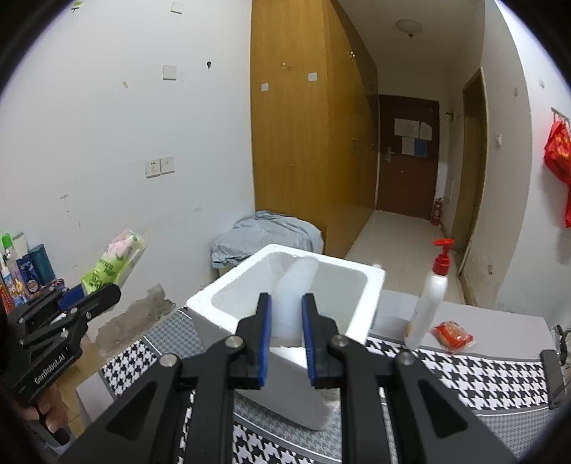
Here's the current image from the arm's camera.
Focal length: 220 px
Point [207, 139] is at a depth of 1.16 m.
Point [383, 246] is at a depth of 2.36 m.
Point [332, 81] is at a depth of 1.12 m.
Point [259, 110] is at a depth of 1.36 m.
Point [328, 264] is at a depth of 0.29 m.
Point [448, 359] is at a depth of 0.27 m.
